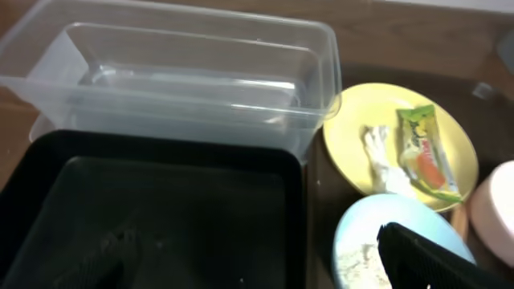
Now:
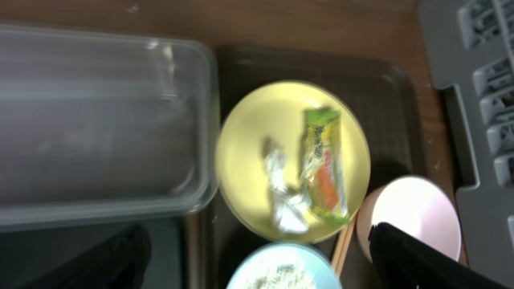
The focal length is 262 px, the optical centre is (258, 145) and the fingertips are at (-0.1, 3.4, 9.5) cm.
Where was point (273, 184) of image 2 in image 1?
[374, 160]
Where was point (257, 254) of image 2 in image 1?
[367, 197]
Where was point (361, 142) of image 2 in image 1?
[460, 136]
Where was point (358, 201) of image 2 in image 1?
[468, 187]
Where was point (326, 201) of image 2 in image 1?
[431, 181]
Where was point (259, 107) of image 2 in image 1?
[353, 103]
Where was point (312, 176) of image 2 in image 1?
[413, 159]
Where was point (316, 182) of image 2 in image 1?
[417, 165]
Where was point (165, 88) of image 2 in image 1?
[280, 81]
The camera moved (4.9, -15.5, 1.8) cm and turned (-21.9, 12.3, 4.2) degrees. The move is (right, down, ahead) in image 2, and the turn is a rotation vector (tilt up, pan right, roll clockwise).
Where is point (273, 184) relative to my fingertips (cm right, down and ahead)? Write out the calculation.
In image 1: (374, 160)
Lens distortion: small
With the camera's turn undone = (374, 160) rotated by (21.9, -12.3, -4.2) degrees = (313, 52)
Parallax in y = 52 - 184 = -132 px
Pixels from centre = 52 - 145 = -93 px
Depth = (focal length × move down - pixels from centre × move ahead) / parallax = (262 × (-15.5) - (-93) × 1.8) / (-132) = (-4061 - (-167.4)) / (-132) = -3893.6 / (-132) = 29.5 cm
Right of the camera = (x - centre x) × depth / focal length = (273 - 258) × 29.5 / 262 = 1.7 cm
Down from the camera = (y - centre y) × depth / focal length = (184 - 145) × 29.5 / 262 = 4.4 cm
From the fingertips = (right, down, depth) - fingertips = (1.7, 4.4, 29.5) - (-0.1, 3.4, 9.5) = (1.8, 1.0, 20.0) cm
Between the fingers? no
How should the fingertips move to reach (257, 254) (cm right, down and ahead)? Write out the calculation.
In image 1: (367, 197)
Lens distortion: small
With the camera's turn undone = (367, 197) rotated by (21.9, -12.3, -4.2) degrees = (305, 90)
Parallax in y = 90 - 254 = -164 px
Pixels from centre = 90 - 145 = -55 px
Depth = (focal length × move down - pixels from centre × move ahead) / parallax = (262 × (-15.5) - (-55) × 1.8) / (-164) = (-4061 - (-99)) / (-164) = -3962 / (-164) = 24.2 cm
Right of the camera = (x - centre x) × depth / focal length = (257 - 258) × 24.2 / 262 = -0.1 cm
Down from the camera = (y - centre y) × depth / focal length = (254 - 145) × 24.2 / 262 = 10.1 cm
From the fingertips = (right, down, depth) - fingertips = (-0.1, 10.1, 24.2) - (-0.1, 3.4, 9.5) = (0.0, 6.7, 14.7) cm
Between the fingers? no
